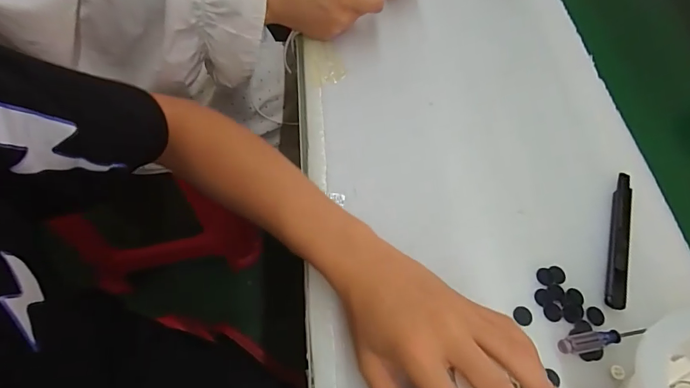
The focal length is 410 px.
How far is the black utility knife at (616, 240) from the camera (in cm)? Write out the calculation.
Edges: (622, 173), (614, 309)
Physical span across the view ≈ 12.1 cm
Span in the image = √((622 − 614)² + (309 − 173)²) = 136 px
Depth = focal length × physical span ÷ span in the image = 410 × 12.1 ÷ 136 = 36.5 cm
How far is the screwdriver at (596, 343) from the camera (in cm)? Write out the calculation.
Edges: (557, 348), (646, 331)
Physical span across the view ≈ 6.9 cm
Span in the image = √((646 − 557)² + (348 − 331)²) = 91 px
Depth = focal length × physical span ÷ span in the image = 410 × 6.9 ÷ 91 = 31.1 cm
